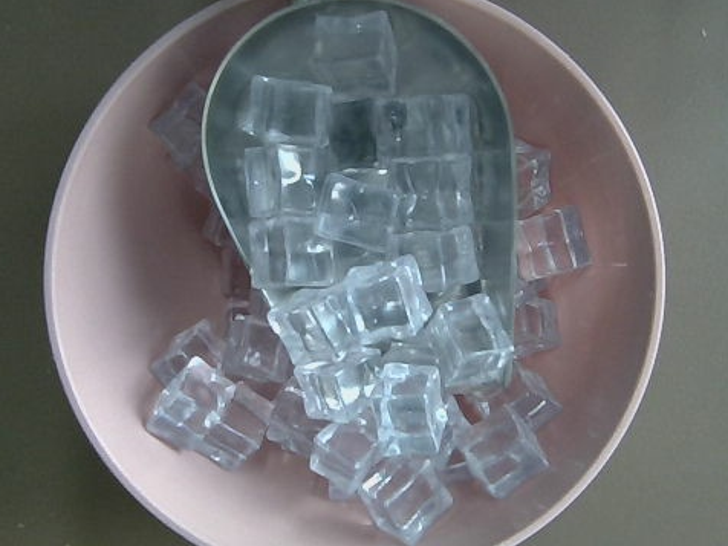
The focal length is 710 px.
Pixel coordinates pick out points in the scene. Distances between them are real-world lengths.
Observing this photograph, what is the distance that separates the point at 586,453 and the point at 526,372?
0.045 metres

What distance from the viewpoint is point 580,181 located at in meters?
0.260

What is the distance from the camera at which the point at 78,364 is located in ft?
0.774

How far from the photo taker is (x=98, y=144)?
232 mm

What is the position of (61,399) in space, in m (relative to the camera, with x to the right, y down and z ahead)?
(-0.141, 0.059, 0.331)

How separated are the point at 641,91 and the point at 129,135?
0.224 m

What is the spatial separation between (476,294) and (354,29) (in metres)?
0.095

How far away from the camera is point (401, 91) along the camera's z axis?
0.760 feet

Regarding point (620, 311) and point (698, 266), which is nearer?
point (620, 311)

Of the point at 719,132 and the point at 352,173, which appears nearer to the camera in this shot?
the point at 352,173

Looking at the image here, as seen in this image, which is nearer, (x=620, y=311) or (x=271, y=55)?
(x=271, y=55)

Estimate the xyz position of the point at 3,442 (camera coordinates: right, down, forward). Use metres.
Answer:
(-0.169, 0.080, 0.332)

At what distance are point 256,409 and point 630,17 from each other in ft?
0.781

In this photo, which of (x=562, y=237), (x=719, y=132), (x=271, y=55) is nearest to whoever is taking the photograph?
(x=271, y=55)

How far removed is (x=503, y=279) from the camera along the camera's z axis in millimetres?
235

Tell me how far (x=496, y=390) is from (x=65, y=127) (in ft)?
0.737

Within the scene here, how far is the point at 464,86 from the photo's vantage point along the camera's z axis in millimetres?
220

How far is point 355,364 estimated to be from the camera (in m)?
0.241

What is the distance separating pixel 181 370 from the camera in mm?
271

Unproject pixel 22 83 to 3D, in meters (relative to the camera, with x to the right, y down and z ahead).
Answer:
(-0.155, -0.086, 0.323)

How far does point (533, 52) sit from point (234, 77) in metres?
0.095

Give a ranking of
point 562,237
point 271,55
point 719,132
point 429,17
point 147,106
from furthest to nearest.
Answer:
point 719,132
point 562,237
point 147,106
point 271,55
point 429,17

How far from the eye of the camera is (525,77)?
9.50 inches
